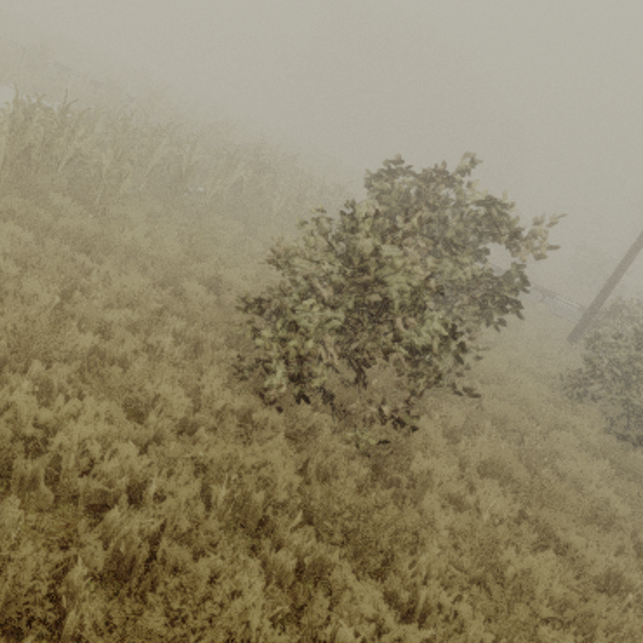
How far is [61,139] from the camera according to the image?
8.92m

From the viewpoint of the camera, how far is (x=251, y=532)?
5276 millimetres

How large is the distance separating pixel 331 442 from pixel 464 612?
6.83 ft

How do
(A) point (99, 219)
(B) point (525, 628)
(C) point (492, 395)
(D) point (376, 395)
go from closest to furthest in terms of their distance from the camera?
(B) point (525, 628) → (D) point (376, 395) → (A) point (99, 219) → (C) point (492, 395)

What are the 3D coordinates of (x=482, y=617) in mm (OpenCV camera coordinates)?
(1210, 2294, 5096)

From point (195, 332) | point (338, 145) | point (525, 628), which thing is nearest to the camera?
point (525, 628)

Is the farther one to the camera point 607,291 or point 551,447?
point 607,291

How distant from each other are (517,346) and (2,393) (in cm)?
1402

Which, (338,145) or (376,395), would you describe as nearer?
(376,395)

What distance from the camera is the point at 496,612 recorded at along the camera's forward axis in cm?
561

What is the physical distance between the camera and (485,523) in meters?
6.88

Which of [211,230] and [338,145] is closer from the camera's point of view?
[211,230]

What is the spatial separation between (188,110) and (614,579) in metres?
33.7

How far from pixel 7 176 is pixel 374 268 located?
7043mm

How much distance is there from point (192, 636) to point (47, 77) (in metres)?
27.4

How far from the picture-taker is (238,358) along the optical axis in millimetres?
7281

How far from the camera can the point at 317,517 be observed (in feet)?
18.9

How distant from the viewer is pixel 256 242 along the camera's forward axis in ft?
45.1

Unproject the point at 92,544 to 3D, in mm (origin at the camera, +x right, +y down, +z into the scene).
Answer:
(-1561, 1481, 3810)

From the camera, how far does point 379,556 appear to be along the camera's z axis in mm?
5182

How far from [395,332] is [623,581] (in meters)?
3.77

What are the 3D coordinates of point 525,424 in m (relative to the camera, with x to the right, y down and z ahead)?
(3.23, 1.58, 10.14)
